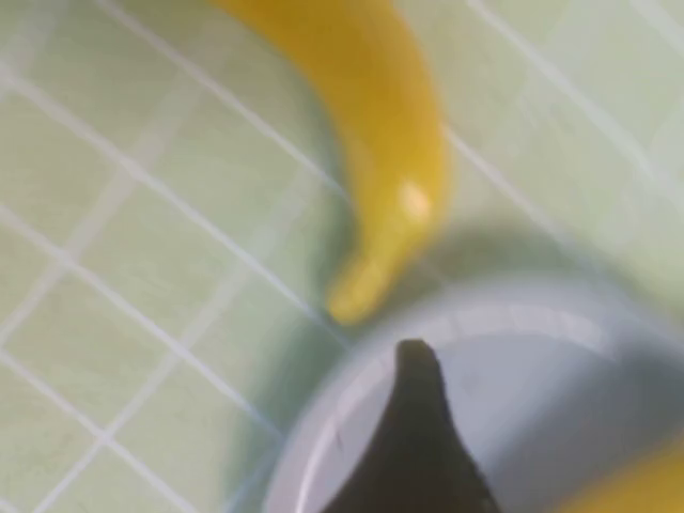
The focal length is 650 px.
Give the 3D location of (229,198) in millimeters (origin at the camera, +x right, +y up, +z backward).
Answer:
(-40, 26, -231)

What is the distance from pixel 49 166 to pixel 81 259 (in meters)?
0.03

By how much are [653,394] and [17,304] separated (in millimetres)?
236

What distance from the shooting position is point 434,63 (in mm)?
237

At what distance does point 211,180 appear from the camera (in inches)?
9.07

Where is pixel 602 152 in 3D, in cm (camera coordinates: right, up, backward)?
(9.9, 4.5, -24.7)

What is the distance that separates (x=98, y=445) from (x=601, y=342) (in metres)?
0.19

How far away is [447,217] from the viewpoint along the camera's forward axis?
0.793 ft

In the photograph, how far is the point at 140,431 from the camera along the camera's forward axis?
232mm

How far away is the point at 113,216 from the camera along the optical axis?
0.23m

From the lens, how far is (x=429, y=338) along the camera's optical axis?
9.50 inches

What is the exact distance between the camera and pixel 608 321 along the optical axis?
0.805ft

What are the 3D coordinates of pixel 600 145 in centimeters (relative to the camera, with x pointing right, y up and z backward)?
(9.8, 4.7, -24.7)

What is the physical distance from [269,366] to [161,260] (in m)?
0.05

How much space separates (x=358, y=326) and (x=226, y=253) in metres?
0.06

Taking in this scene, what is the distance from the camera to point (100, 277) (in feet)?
0.75

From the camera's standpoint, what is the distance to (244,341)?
0.772ft

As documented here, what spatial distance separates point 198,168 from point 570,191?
0.14m
